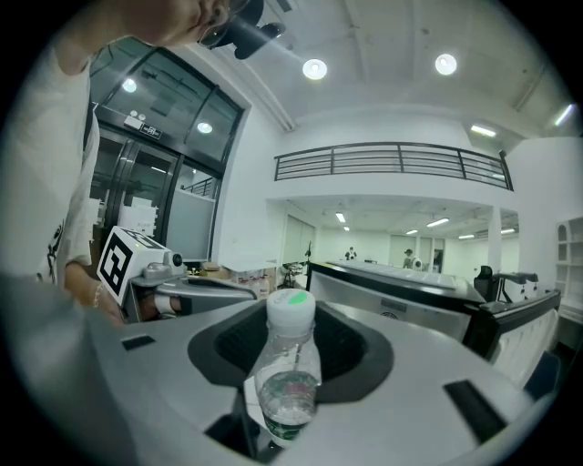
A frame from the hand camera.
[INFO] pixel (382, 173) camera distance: 234cm
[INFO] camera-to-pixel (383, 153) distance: 249cm
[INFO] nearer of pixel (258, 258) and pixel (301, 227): Pixel (258, 258)
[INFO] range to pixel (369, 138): 265cm
